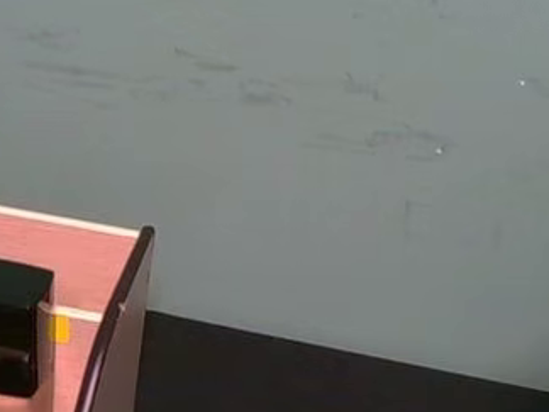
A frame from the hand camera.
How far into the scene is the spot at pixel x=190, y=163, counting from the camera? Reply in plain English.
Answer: Somewhere near 449 millimeters.
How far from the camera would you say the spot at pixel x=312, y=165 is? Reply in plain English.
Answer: Roughly 444 millimeters from the viewpoint.
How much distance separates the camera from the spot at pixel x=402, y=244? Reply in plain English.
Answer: It's roughly 463 millimeters from the lens.
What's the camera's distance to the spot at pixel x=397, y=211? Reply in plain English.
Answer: I'd say 453 millimeters.
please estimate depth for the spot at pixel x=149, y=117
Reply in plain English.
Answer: 437 millimeters.
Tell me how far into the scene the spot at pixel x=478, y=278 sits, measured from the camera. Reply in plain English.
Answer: About 469 millimeters from the camera.
